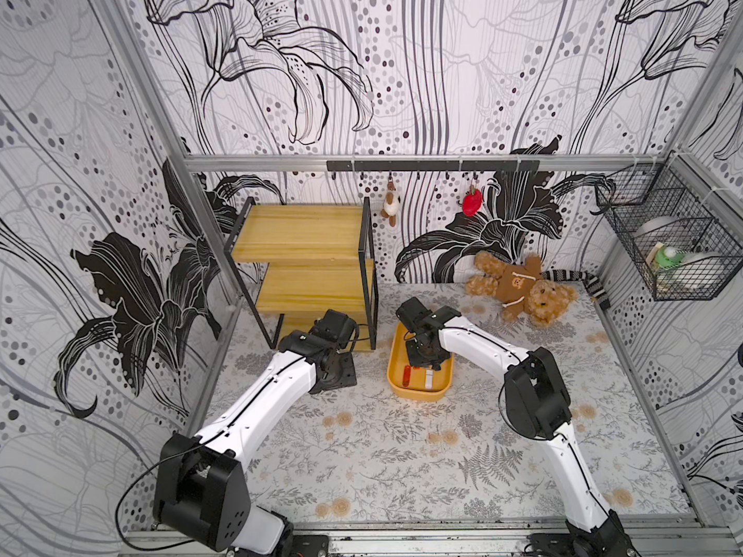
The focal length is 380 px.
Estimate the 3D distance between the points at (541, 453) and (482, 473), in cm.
24.4
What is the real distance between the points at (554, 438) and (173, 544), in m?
0.552
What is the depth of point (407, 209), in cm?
107.1
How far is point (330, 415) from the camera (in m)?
0.955
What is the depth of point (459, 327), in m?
0.729
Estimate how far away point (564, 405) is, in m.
0.630
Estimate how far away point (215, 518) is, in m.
0.422
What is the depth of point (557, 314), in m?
1.083
